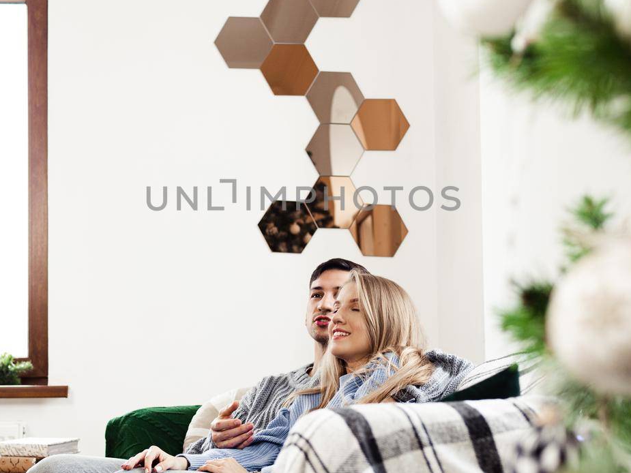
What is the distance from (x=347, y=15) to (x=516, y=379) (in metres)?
2.39

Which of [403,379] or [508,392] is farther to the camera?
[403,379]

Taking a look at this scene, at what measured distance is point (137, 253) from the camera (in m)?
3.47

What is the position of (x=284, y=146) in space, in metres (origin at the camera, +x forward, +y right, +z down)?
(3.55, -0.12, -0.35)

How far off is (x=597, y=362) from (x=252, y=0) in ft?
10.6

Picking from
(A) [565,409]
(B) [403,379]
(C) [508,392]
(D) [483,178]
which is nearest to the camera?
(A) [565,409]

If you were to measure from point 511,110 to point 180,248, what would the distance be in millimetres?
1630

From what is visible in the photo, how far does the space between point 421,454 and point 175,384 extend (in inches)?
95.4

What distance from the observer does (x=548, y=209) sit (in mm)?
2106

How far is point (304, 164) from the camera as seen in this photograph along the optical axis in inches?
140

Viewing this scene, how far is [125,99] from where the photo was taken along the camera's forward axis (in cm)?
350

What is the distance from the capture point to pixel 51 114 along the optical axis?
11.4 feet

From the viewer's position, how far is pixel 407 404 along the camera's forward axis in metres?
1.20

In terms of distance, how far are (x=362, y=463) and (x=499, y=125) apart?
1605mm

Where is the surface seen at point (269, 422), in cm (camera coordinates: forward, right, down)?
(252, -12, 50)

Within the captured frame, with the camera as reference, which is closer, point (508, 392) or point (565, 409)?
point (565, 409)

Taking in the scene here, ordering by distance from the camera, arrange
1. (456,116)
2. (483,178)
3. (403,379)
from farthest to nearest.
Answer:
(456,116) → (483,178) → (403,379)

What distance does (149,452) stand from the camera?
234cm

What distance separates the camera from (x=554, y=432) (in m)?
0.64

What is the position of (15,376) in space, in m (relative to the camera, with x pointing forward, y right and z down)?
(3.45, -1.11, 0.52)

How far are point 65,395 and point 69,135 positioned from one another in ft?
3.14

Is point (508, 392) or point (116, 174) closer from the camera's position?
point (508, 392)

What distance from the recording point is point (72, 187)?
346 centimetres
